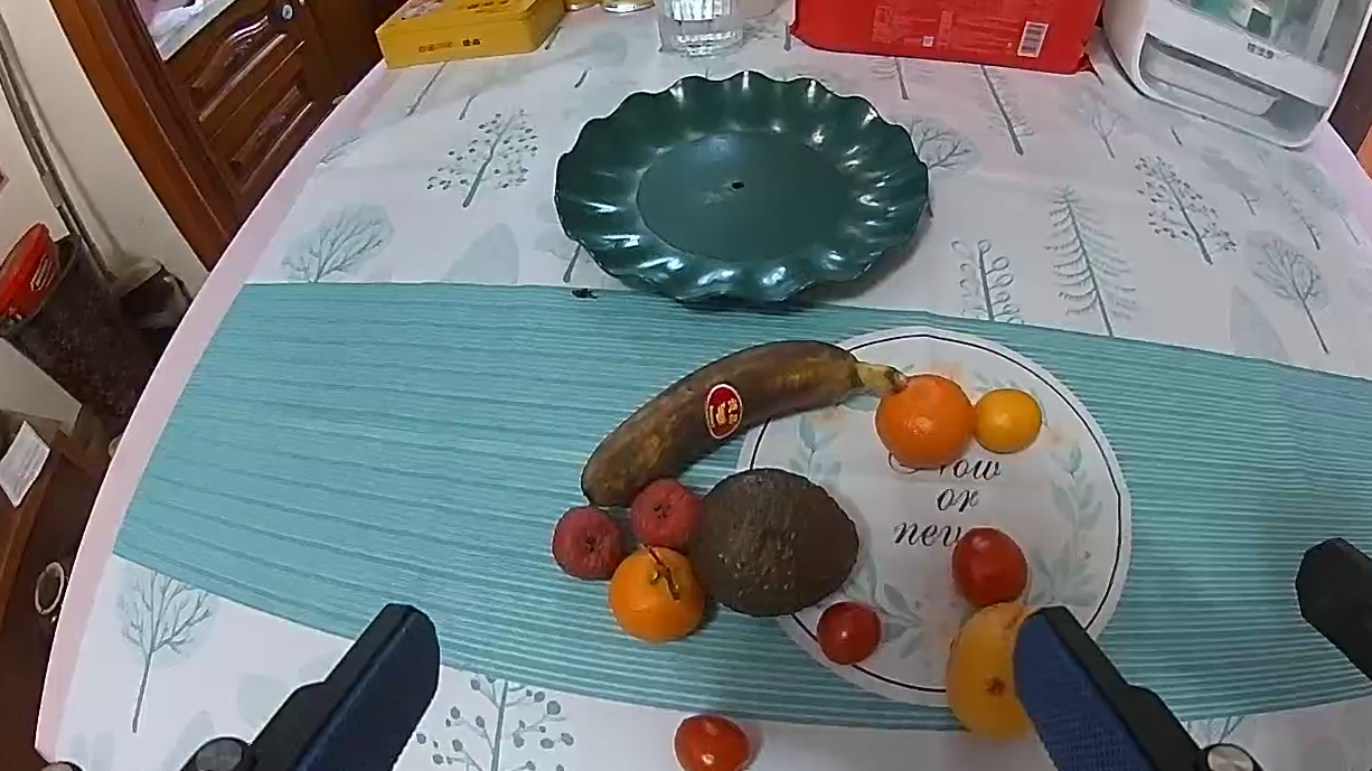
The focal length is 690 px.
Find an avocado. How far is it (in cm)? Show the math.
Location: (774, 546)
Endpoints: (758, 614), (794, 473)
Apparent size = sqrt((794 - 758)^2 + (614 - 473)^2) = 146 px
Real size ≈ 5.8 cm
Depth = focal length * real size / apparent size = 690 * 5.8 / 146 = 27.4 cm
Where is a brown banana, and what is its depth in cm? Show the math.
Location: (774, 379)
Endpoints: (584, 470), (852, 355)
Apparent size = sqrt((852 - 584)^2 + (470 - 355)^2) = 292 px
Real size ≈ 13.8 cm
Depth = focal length * real size / apparent size = 690 * 13.8 / 292 = 32.6 cm
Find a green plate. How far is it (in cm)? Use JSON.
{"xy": [750, 187], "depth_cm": 44.2}
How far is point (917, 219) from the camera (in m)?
0.393
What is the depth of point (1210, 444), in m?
0.330
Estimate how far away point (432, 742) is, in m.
0.266
